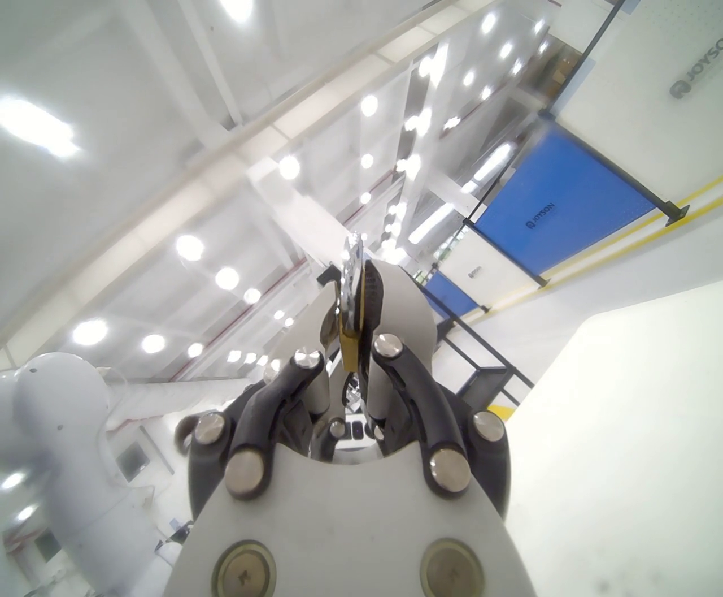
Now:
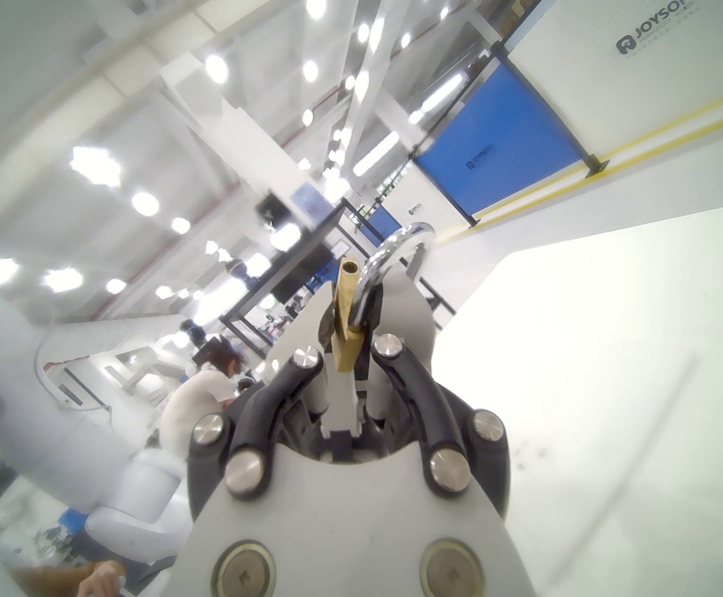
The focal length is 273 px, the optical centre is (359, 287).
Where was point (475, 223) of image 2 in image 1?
[545, 283]
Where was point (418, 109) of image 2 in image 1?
[470, 180]
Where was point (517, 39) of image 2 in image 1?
[562, 102]
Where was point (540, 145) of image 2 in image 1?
[606, 198]
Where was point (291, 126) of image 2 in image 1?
[351, 207]
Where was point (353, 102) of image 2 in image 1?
[406, 180]
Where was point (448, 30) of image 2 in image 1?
[492, 108]
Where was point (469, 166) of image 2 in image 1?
[529, 226]
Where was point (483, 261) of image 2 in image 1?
[560, 324]
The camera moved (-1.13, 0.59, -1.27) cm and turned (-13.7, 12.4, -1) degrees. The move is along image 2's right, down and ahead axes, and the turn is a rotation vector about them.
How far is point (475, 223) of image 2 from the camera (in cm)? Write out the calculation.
Match in image 1: (545, 283)
Lens distortion: small
With the camera's turn undone = (545, 283) rotated by (13.7, -12.4, 1) degrees = (473, 223)
Parallax in x = 473 − 475 = -2 px, too small to triangulate
Depth ≈ 326.8 cm
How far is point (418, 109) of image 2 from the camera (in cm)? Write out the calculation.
Match in image 1: (470, 180)
Lens distortion: small
With the camera's turn undone = (470, 180) rotated by (13.7, -12.4, 1) degrees = (418, 107)
Parallax in y = 107 − 109 = -2 px, too small to triangulate
Depth ≈ 471.9 cm
